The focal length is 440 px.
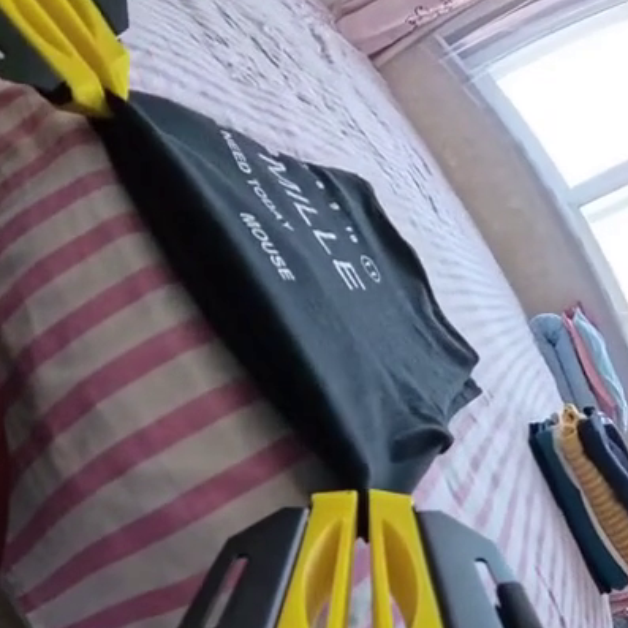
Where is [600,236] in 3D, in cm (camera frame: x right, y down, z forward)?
(156.9, -56.5, 228.8)

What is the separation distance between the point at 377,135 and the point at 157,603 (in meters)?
1.317

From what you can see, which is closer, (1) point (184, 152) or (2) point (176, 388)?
(2) point (176, 388)

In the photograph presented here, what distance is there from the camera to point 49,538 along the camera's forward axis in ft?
0.795

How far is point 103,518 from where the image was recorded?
221 mm

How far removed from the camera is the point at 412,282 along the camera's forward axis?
22.69 inches

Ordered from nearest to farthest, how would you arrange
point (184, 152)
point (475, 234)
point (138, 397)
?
point (138, 397)
point (184, 152)
point (475, 234)

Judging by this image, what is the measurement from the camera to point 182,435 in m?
0.225

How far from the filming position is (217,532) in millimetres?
208

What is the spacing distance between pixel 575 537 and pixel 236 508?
2.792ft

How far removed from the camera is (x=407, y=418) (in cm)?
30.3

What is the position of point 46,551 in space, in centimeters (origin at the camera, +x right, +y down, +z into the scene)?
(-19.2, 14.3, 24.7)

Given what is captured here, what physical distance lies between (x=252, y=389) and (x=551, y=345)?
1827 millimetres

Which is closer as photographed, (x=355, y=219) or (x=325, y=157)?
(x=355, y=219)

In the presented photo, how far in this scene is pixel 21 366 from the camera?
0.244 meters

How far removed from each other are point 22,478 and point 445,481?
355 mm

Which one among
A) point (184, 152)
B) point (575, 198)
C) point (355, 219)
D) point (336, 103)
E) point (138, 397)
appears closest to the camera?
point (138, 397)

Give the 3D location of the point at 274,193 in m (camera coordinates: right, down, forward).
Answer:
(-0.035, -0.107, 0.401)

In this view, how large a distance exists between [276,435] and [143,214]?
152 mm

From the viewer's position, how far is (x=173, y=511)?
0.212m

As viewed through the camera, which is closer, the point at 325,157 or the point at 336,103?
the point at 325,157

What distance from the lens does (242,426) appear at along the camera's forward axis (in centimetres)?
23.2

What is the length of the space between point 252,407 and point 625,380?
2426mm
